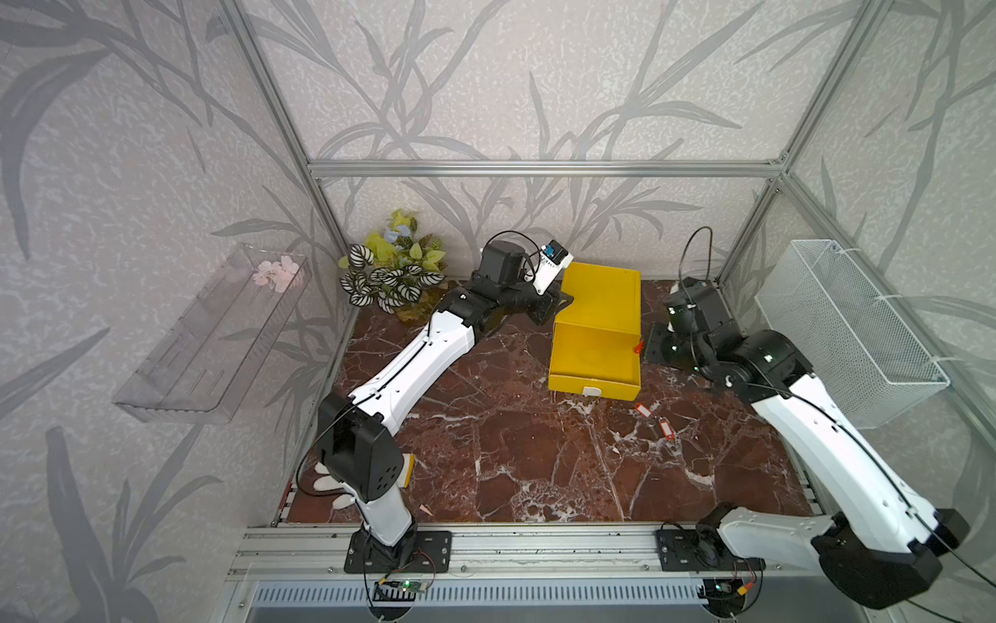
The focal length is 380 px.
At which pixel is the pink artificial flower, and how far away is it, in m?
(280, 274), 0.782 m
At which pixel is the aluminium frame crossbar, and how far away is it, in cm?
(318, 170), 95.2 cm
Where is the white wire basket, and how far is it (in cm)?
(883, 373), 58.9 cm
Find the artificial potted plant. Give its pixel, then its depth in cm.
(398, 271), 87.4 cm
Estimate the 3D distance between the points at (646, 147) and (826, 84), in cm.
37.3
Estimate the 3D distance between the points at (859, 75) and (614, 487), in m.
0.986
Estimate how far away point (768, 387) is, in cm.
42.2
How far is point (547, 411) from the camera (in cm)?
94.5
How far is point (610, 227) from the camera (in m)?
1.130
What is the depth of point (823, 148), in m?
0.861
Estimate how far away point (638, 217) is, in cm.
110.7
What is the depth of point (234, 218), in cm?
75.0
